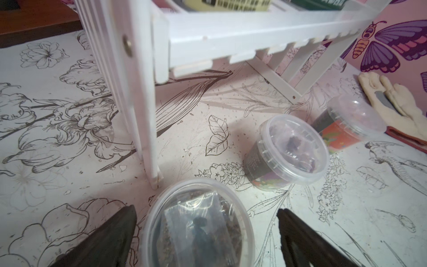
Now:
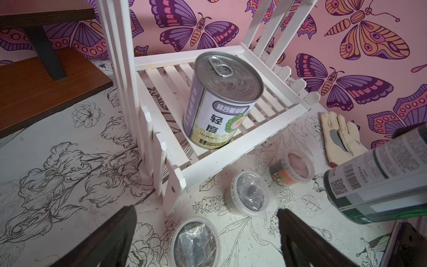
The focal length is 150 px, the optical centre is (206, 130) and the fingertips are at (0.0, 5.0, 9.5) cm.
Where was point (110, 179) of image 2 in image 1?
[64, 133]
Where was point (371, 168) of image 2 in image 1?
out of view
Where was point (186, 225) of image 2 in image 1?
[179, 193]
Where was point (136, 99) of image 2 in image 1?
out of view
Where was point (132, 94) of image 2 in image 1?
out of view
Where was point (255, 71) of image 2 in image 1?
out of view
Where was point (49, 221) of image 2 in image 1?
out of view
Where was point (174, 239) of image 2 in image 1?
[153, 217]
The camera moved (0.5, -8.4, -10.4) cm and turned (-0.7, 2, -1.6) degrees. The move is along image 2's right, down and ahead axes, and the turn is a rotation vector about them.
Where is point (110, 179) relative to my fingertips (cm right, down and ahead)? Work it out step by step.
Match in image 1: (64, 133)
Lens distortion: small
With the camera's turn undone = (64, 133) rotated by (0.7, -2, 1.6) degrees = (54, 127)
Shift in x = 54 − 110 = -56 px
Pixels from centre = 54 − 206 = -152 px
Depth = (focal length × move right − pixels from centre × move ahead) ÷ shift = (150 × 0.5 − (-152) × (-10.4)) ÷ (-56) = (75 − 1580.8) ÷ (-56) = -1505.8 ÷ (-56) = 26.9 cm
Right of the camera ≈ -17.2 cm
Down from the camera ≈ 8.1 cm
Offset = (right, down, depth) − fingertips = (-17.2, 8.1, 26.9) − (0.0, 5.0, 9.5) = (-17.2, 3.1, 17.4) cm
Between the fingers? no
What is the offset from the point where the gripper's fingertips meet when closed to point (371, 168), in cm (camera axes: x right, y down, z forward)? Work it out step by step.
Match in image 1: out of view, so can't triangulate
Depth ≈ 17.0 cm
Right of the camera ≈ 18.8 cm
Down from the camera ≈ 4.0 cm
Offset = (right, down, depth) − fingertips = (18.8, 4.0, 17.0) − (0.0, 5.0, 9.5) = (18.8, -1.0, 7.5) cm
Between the fingers? no
